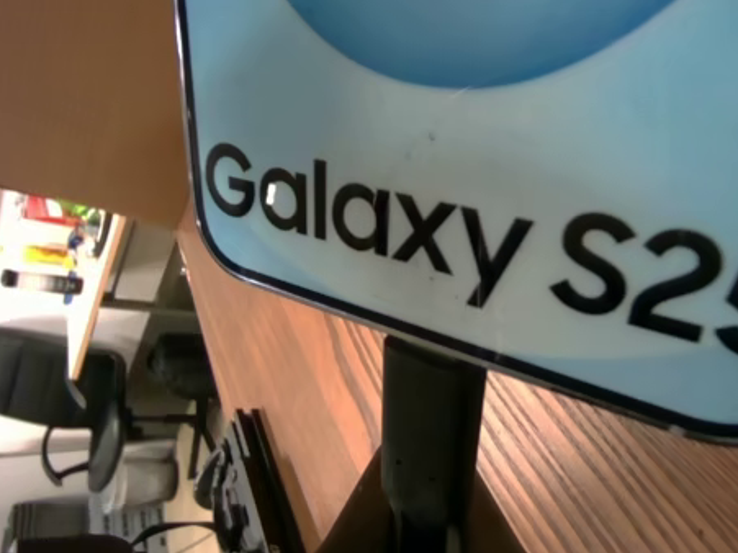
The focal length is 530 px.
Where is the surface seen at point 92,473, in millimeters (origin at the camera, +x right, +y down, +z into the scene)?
(-1271, 915, 2593)

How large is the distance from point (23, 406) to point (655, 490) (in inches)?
108.21

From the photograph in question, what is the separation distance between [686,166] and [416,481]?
1.90 inches

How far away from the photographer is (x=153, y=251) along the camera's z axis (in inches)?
87.91

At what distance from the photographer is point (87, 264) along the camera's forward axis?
6.833ft

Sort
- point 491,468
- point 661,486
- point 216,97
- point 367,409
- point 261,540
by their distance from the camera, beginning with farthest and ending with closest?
1. point 261,540
2. point 367,409
3. point 491,468
4. point 661,486
5. point 216,97

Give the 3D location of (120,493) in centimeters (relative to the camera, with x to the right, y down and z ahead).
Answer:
(-121.0, 106.5, 273.3)

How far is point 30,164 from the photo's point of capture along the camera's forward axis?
66.3cm

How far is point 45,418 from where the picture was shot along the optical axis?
7.912 feet

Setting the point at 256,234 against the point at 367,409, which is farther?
the point at 367,409

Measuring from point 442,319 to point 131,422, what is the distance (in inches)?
110.01

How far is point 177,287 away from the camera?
234.3 centimetres

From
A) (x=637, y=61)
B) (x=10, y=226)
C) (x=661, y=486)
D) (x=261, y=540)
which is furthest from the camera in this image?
(x=10, y=226)

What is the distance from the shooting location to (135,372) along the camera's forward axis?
2509mm

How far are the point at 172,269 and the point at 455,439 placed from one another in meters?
2.384

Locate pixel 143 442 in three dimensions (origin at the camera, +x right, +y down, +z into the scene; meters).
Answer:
(-1.124, 0.835, 2.789)

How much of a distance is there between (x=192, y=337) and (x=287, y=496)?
208.5 cm

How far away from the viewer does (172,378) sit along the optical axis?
227.3 cm

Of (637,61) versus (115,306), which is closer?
(637,61)

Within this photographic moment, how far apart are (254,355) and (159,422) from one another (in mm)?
2482

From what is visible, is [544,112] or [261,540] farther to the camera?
[261,540]

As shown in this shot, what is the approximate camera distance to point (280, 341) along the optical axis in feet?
1.457

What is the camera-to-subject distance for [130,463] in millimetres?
2790
